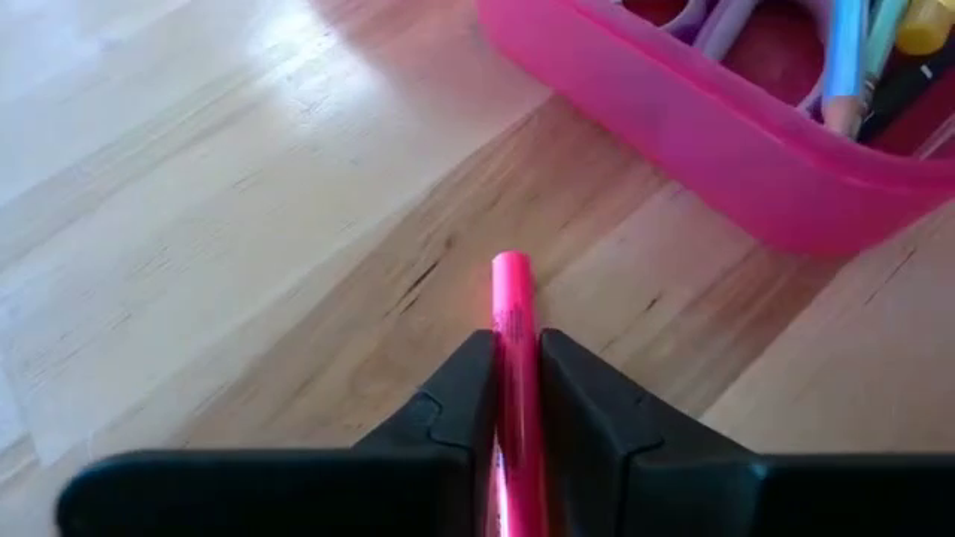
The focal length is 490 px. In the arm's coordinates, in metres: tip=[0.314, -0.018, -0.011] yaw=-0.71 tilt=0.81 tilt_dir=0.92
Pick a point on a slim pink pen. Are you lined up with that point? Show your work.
Slim pink pen: pixel (514, 372)
Going straight down, the gripper lands at: (525, 356)
Offset right in the image ≈ -0.003 m
Offset up in the image ≈ -0.008 m
Image right, in the arm's axes = (cos(yaw), sin(yaw)) = (cos(-0.71), sin(-0.71)) = (0.758, -0.652)
Image up, in the arm's axes = (-sin(yaw), cos(yaw)) = (0.652, 0.758)
Move = offset right · image right + offset up · image up = -0.003 · (0.758, -0.652) + (-0.008) · (0.652, 0.758) = (-0.007, -0.004) m
New position = tip + move = (0.314, -0.018) + (-0.007, -0.004) = (0.307, -0.022) m
Distance to move = √((-0.007)² + (-0.004)²) = 0.008 m
Lined up (within 0.02 m)? 0.008 < 0.02, so yes
